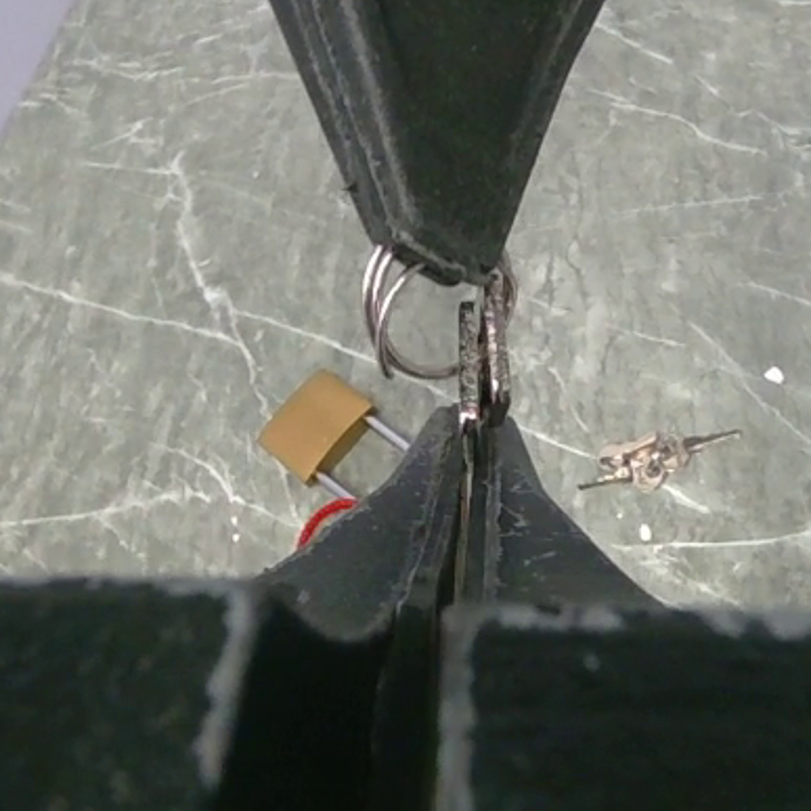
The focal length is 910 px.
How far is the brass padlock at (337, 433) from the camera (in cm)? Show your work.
Physical span ≈ 5.6 cm
Endpoints: (296, 475), (369, 402)
Span in the image = √((369 − 296)² + (475 − 402)²) = 103 px
Distance from the camera = focal length × physical span ÷ span in the image = 910 × 5.6 ÷ 103 = 49.5 cm
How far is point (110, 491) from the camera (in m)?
0.543
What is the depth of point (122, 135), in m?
0.719
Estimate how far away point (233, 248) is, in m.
0.622
